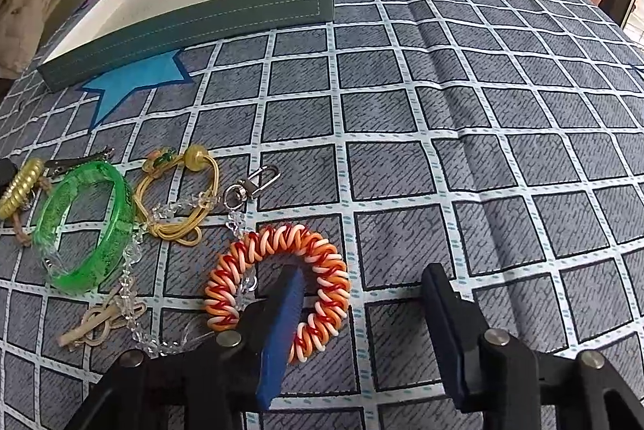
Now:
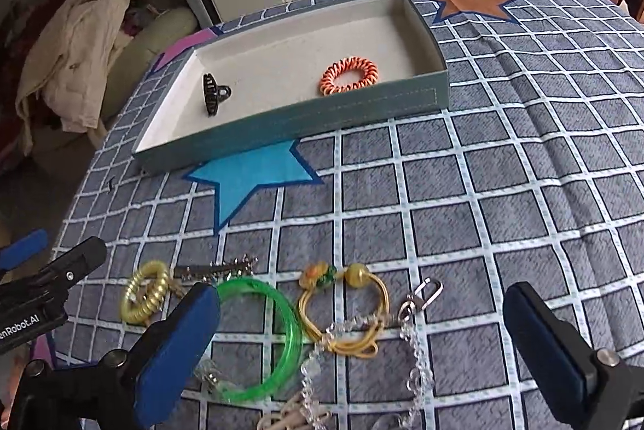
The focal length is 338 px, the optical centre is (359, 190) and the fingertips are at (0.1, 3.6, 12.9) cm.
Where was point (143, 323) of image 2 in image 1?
[12, 220]
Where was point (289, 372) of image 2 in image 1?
[111, 258]
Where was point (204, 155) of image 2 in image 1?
[99, 67]
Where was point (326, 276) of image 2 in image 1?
[164, 157]
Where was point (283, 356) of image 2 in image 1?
[103, 237]
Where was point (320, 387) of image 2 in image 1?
[141, 277]
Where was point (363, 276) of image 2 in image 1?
[198, 158]
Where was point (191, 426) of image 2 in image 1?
[33, 325]
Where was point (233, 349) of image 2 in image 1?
[76, 239]
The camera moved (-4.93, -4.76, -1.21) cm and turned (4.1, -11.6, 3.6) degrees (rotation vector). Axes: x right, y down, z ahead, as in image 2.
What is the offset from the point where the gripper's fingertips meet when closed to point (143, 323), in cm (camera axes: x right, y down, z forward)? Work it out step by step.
In image 1: (12, 220)
Lens distortion: too large to triangulate
Depth ≈ 19.0 cm
Right of the camera ≈ -15.5 cm
Down from the camera ≈ 9.5 cm
From the fingertips = (right, down, depth) − fingertips = (-15.5, 9.5, 19.0) − (0.1, 3.6, 12.9) = (-15.6, 5.9, 6.1) cm
Would the fingertips close on that exact spot? no
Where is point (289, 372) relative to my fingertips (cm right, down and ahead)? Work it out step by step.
In image 1: (111, 258)
Lens distortion: too large to triangulate
Depth ≈ 15.2 cm
Right of the camera ≈ -3.6 cm
Down from the camera ≈ 9.3 cm
From the fingertips = (right, down, depth) − fingertips = (-3.6, 9.3, 15.2) − (0.1, 3.6, 12.9) = (-3.7, 5.7, 2.3) cm
Would the fingertips close on that exact spot? no
